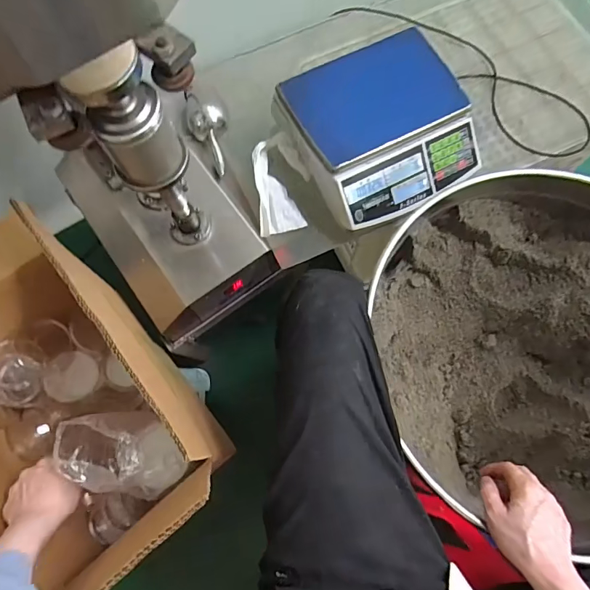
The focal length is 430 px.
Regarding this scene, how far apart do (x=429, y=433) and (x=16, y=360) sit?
716 millimetres

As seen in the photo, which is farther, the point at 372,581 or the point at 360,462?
the point at 360,462

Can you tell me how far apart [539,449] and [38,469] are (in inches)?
29.18

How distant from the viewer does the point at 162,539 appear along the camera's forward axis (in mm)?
410

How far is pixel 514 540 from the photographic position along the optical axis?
1.513ft

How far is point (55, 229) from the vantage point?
110.6cm

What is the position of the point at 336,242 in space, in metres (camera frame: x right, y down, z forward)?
(0.075, -0.096, 0.786)

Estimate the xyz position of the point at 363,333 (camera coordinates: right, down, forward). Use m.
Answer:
(0.082, 0.047, 0.515)

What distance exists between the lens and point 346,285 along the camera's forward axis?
0.533 m

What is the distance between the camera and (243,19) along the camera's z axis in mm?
1265

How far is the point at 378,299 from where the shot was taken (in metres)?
0.710

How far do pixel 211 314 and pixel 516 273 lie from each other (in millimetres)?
554

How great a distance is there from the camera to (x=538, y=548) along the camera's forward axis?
0.449 m

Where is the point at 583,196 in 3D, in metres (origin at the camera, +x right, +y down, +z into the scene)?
(0.474, -0.162, 0.707)

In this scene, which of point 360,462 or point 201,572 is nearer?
point 360,462

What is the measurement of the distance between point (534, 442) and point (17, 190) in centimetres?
120.7

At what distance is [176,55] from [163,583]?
0.836 metres

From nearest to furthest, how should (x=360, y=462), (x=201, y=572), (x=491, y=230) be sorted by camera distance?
1. (x=360, y=462)
2. (x=491, y=230)
3. (x=201, y=572)

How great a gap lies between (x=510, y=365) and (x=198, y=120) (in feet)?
2.358

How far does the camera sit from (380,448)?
18.98 inches

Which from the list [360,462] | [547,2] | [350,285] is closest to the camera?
[360,462]

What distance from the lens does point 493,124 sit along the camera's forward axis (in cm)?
85.5

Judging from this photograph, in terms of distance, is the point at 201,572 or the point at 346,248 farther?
the point at 346,248
